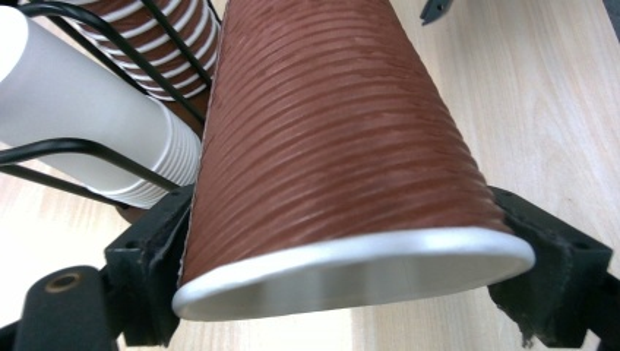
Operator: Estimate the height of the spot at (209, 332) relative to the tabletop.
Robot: 0.0 inches
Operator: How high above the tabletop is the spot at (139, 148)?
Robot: 2.9 inches
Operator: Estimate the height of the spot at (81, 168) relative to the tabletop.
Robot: 3.5 inches
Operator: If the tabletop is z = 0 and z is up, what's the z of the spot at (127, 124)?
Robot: 3.5 inches
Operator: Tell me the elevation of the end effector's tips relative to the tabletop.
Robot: 4.6 inches
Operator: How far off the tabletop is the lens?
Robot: 8.9 inches
